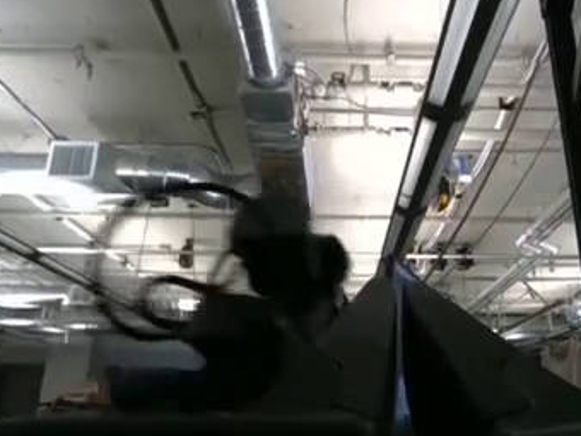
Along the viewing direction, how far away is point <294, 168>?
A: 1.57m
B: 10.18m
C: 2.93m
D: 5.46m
C: 2.93m
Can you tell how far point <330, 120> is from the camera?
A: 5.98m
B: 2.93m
B: 2.93m
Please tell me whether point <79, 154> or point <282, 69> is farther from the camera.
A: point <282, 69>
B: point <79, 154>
B: point <79, 154>
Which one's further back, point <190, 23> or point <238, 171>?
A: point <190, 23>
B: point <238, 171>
B: point <238, 171>
